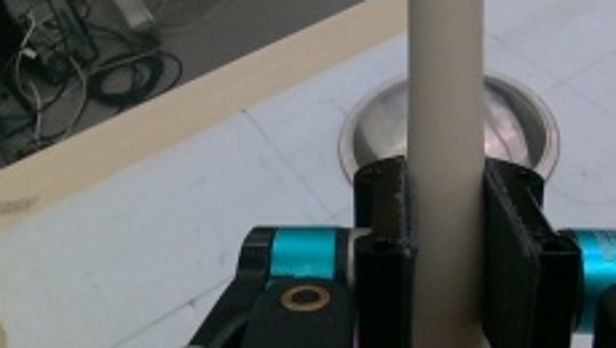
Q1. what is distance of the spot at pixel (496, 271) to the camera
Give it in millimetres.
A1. 88 mm

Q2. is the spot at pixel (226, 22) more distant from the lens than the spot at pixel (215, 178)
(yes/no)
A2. yes

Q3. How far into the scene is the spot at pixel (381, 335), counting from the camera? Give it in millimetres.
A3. 77 mm

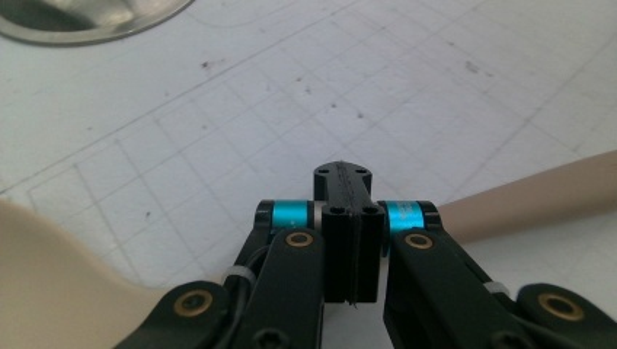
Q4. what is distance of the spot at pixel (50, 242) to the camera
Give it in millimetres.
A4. 119 mm

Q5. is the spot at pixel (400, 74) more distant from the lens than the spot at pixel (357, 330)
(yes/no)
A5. yes

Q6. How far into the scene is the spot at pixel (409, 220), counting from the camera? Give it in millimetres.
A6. 74 mm

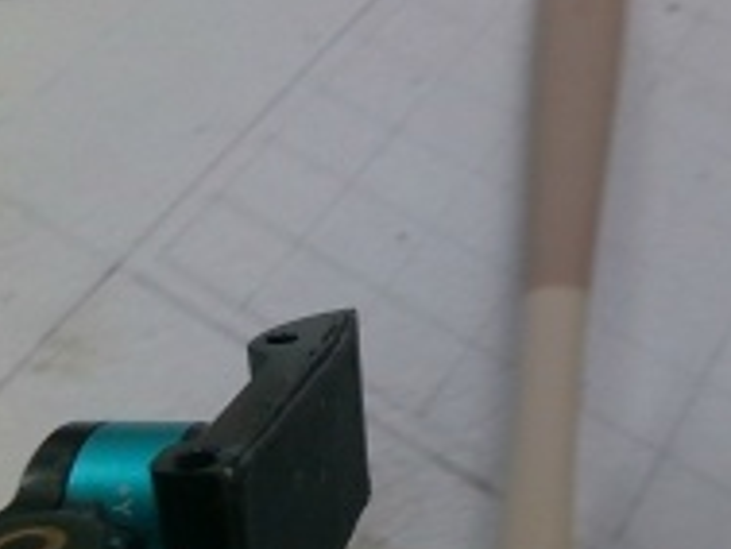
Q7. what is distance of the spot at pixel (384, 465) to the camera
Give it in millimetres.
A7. 169 mm

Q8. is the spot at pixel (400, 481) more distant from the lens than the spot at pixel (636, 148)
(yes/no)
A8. no

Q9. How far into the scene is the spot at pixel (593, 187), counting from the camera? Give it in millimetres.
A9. 194 mm

